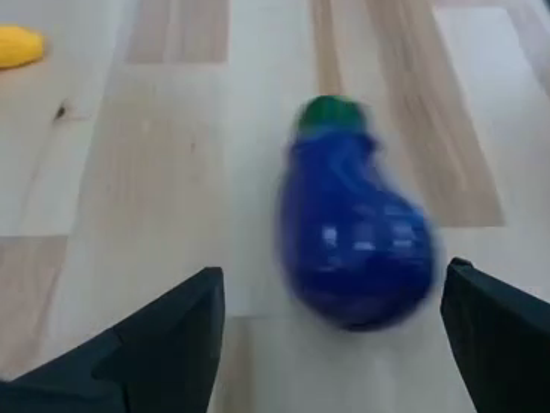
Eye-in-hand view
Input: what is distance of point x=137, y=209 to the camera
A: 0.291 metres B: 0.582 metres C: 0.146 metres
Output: C
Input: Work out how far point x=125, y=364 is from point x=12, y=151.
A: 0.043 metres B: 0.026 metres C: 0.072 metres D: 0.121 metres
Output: D
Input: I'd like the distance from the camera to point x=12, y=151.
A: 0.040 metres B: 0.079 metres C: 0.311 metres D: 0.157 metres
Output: D
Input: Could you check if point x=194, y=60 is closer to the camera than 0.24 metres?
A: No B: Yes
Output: B
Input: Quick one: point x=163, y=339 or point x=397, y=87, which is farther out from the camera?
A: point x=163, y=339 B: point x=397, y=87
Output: B
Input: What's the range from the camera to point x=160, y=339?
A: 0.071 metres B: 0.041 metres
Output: A
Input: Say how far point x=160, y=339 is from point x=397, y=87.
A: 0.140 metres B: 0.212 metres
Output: A
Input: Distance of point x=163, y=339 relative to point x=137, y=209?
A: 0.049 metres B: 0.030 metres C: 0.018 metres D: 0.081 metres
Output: D
